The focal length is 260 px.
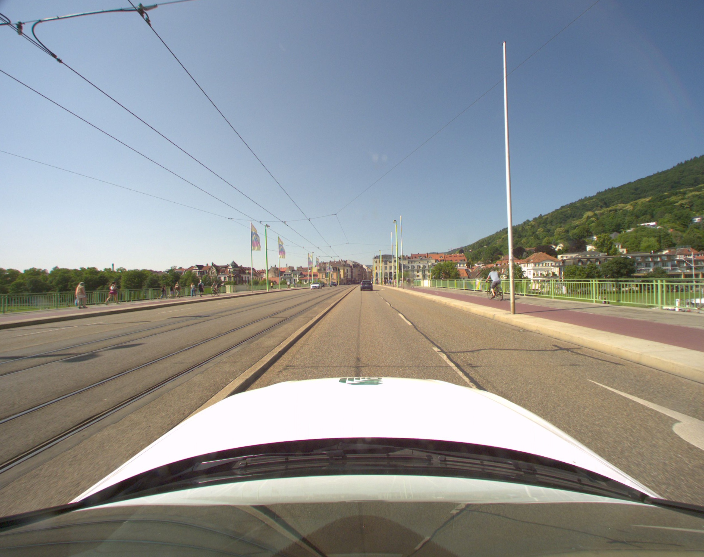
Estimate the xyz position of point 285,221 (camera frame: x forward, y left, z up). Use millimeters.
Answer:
(16855, 4583, 3486)

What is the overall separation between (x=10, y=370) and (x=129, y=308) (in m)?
15.1

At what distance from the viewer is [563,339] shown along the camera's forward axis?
6.29m

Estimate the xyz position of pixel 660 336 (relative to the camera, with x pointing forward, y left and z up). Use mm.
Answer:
(5418, -6242, -1209)

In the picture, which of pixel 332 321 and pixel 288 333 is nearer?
pixel 288 333

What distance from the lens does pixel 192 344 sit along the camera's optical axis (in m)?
6.20

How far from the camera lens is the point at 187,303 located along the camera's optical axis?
867 inches

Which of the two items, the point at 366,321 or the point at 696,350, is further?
the point at 366,321

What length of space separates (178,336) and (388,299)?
14097 millimetres

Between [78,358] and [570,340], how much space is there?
10572mm

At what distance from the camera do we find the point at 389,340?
21.2ft

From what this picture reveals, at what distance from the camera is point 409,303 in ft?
52.4

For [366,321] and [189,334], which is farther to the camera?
[366,321]

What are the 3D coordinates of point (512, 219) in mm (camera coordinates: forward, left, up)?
(9599, -5653, 2061)

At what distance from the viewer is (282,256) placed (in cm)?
4891

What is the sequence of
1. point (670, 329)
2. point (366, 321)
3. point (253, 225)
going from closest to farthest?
point (670, 329) < point (366, 321) < point (253, 225)

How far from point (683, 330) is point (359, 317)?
8485mm

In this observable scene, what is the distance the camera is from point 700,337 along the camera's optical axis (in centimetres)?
523

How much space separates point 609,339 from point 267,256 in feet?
139

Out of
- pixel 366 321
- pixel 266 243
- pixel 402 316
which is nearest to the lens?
pixel 366 321

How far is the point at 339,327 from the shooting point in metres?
8.37

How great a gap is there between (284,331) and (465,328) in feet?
17.6

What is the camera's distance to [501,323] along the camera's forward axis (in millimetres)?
8834
